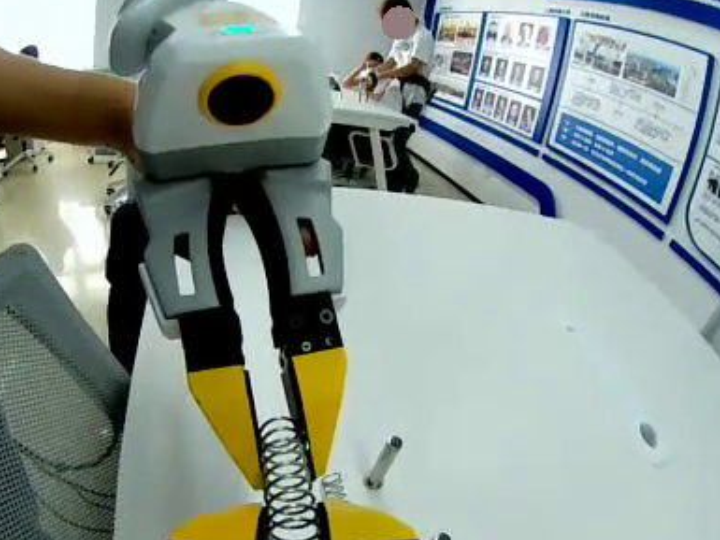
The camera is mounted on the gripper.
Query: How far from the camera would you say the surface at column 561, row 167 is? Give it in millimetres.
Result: approx. 2545 mm
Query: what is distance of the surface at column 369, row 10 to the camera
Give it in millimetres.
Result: approx. 3961 mm
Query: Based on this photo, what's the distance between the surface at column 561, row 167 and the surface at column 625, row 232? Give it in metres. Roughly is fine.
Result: approx. 0.72 m
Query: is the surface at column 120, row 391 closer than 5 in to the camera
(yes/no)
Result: no
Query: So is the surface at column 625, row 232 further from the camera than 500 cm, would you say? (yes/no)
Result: no
